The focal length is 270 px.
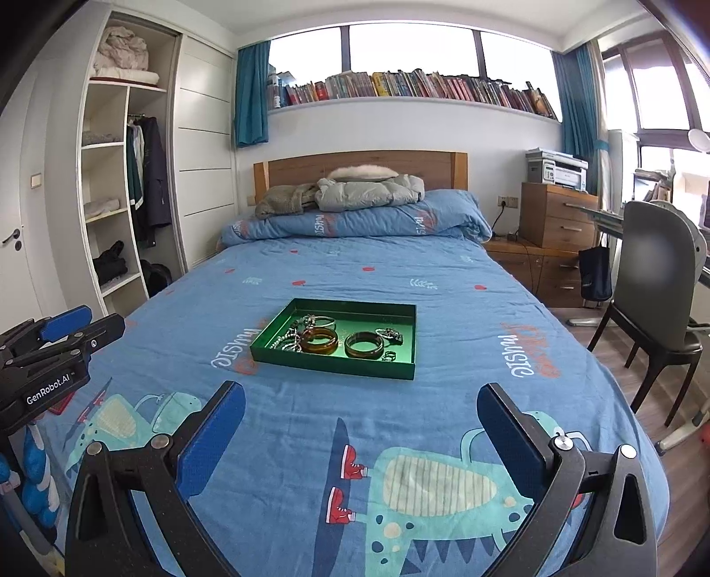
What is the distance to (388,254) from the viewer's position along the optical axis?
3.702 feet

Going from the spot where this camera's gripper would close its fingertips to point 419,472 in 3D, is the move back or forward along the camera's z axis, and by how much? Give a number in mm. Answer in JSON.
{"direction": "forward", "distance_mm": 154}

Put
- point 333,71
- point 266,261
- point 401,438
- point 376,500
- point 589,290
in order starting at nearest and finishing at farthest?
point 376,500 < point 401,438 < point 266,261 < point 589,290 < point 333,71

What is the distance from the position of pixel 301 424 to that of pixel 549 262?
1.83 meters

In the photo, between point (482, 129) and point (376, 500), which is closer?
point (376, 500)

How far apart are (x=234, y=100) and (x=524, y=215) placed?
2.49 metres

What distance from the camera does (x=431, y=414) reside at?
368 mm

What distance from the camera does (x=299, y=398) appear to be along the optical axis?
404 millimetres

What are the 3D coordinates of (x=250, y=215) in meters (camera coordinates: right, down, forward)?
(-0.715, -0.558, 1.585)

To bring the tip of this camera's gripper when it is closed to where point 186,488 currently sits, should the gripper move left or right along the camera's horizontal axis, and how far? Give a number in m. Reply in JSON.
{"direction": "left", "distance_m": 0.054}

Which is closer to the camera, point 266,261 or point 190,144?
point 266,261

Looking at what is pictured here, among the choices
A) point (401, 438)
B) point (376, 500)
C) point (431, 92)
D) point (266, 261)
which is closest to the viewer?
point (376, 500)

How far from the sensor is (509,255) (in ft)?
5.05

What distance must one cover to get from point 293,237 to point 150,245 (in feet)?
3.18

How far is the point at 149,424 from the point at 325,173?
6.158 ft

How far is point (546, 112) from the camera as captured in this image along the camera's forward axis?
4.493 ft

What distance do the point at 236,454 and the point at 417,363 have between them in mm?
338

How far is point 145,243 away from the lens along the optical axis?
4.088ft

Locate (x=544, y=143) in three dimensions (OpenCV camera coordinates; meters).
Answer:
(1.421, -1.242, 1.509)

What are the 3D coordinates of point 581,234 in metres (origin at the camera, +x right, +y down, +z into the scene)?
(1.525, -0.474, 1.404)

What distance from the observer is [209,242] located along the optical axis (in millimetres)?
1708

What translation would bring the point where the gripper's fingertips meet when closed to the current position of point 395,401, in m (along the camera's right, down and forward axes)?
(0.049, 0.114, 0.267)

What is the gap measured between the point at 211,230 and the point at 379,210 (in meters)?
1.22

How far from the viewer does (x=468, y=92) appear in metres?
1.47

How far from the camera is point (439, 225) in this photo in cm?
141.2

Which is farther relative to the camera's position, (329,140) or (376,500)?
(329,140)

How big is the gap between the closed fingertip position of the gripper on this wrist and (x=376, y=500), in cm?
22.9
